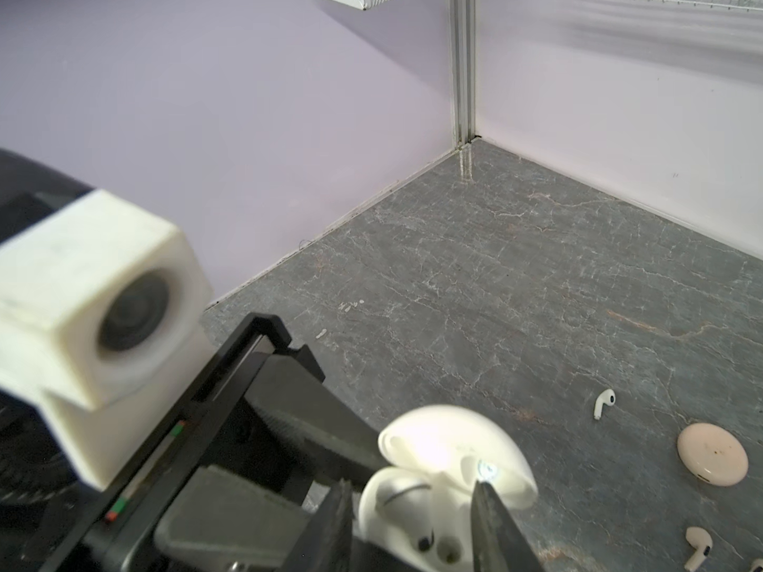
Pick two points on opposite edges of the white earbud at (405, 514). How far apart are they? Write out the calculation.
Real size ≈ 1.4 cm
Edge pixels: (382, 516), (430, 513)
Size in the image = √((430 − 382)² + (516 − 513)²) = 48 px
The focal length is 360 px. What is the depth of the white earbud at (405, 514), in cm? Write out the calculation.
Distance from the camera = focal length × real size ÷ size in the image = 360 × 1.4 ÷ 48 = 10.5 cm
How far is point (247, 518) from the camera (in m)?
0.102
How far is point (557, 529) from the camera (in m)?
0.309
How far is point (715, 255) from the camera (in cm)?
46.3
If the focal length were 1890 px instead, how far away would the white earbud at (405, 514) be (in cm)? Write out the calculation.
Distance from the camera = focal length × real size ÷ size in the image = 1890 × 1.4 ÷ 48 = 55.1 cm
